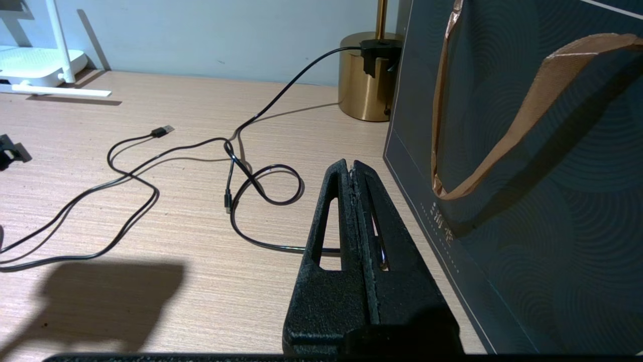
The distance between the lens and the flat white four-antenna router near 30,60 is 62.0 centimeters.
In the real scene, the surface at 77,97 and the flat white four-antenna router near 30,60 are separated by 14.2 centimeters, point to point.
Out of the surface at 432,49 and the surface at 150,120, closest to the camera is the surface at 432,49.
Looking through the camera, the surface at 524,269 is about 22.5 centimeters away.
